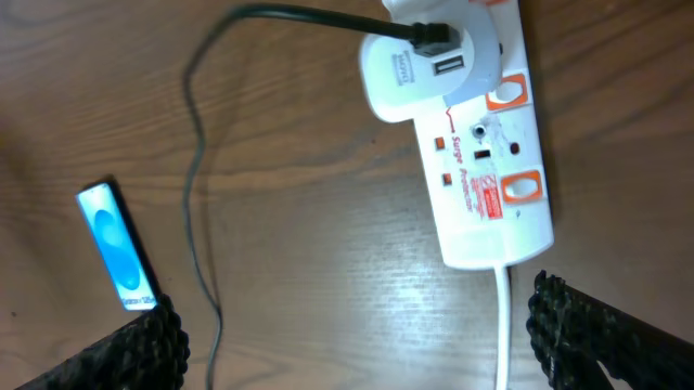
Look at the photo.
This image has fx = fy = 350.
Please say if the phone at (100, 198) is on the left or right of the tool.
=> left
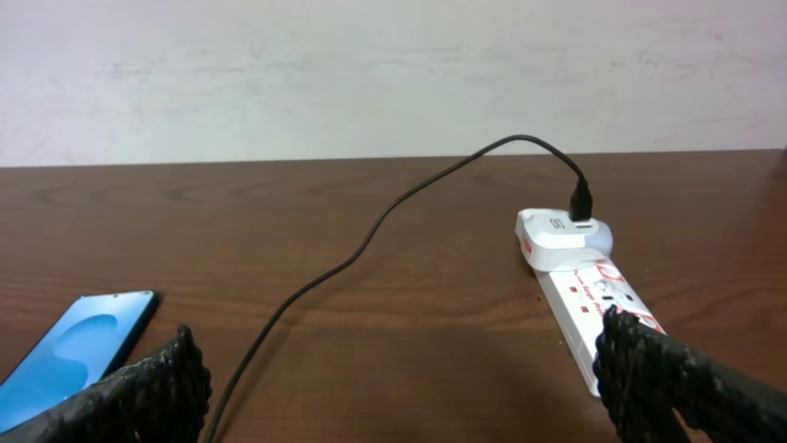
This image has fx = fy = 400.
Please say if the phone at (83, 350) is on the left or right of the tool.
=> left
